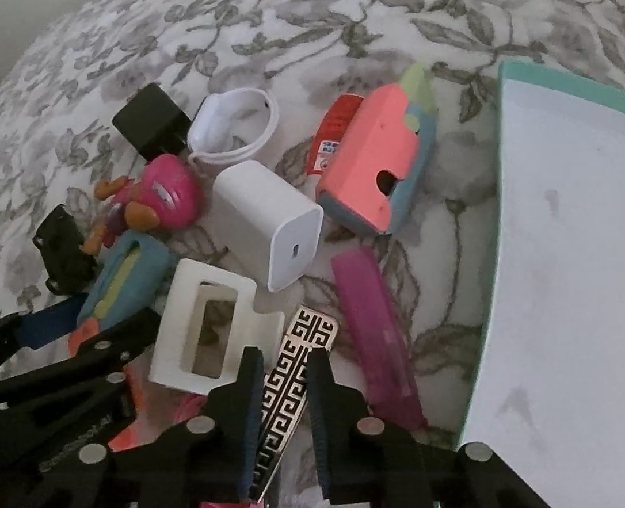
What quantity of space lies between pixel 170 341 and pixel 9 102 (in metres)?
0.589

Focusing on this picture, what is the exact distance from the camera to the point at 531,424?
0.113m

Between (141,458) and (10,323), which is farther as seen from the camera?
(10,323)

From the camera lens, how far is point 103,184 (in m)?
0.185

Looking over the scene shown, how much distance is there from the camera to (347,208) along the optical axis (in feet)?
0.449

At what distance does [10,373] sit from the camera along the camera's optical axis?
186mm

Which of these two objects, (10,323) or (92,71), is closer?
(10,323)

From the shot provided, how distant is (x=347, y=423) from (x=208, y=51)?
281 millimetres

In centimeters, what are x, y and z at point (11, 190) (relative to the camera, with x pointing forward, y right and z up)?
(26.7, -31.2, 7.1)

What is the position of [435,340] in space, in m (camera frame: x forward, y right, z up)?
(0.138, 0.052, -0.036)

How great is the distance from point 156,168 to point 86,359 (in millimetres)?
96

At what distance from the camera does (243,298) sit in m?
0.142

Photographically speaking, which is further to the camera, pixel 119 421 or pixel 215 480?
pixel 119 421

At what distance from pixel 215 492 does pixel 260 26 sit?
29.8 centimetres

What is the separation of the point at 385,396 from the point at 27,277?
26.9 centimetres

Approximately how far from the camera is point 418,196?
16.2 centimetres

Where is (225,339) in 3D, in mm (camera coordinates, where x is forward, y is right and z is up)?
(157, -40, -40)

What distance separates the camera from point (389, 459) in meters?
0.066

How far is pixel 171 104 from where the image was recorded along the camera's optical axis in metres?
0.193

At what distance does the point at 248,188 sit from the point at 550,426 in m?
0.160

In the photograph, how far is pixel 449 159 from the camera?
16.5cm

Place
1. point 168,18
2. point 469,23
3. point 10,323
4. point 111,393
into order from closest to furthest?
point 111,393 < point 10,323 < point 469,23 < point 168,18

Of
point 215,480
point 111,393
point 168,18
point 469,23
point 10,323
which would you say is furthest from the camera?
point 168,18
